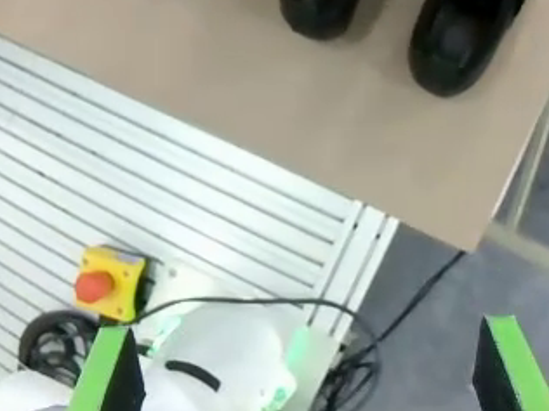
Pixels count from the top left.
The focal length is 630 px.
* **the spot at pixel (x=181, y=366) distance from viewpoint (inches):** 23.3
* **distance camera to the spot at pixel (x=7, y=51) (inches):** 32.4
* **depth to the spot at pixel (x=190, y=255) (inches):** 31.4
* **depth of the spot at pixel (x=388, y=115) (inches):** 23.6
